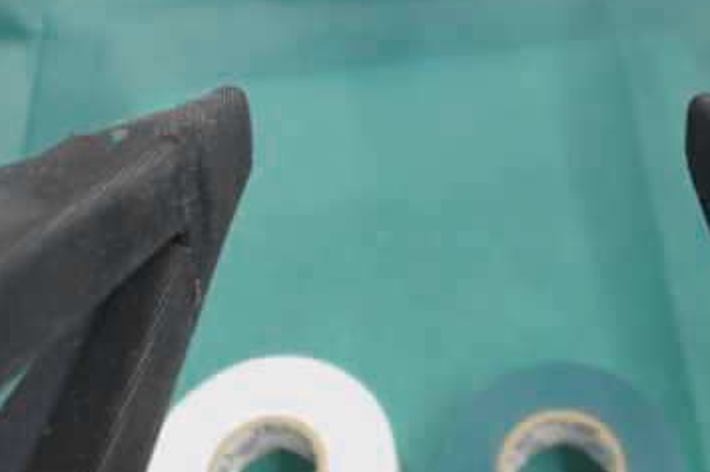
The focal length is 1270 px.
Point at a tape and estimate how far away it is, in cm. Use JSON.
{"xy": [555, 405], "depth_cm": 39.2}
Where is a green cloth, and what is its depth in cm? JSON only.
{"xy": [469, 210], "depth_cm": 47.0}
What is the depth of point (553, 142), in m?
0.487
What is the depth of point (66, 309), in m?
0.108
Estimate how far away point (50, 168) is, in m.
0.125
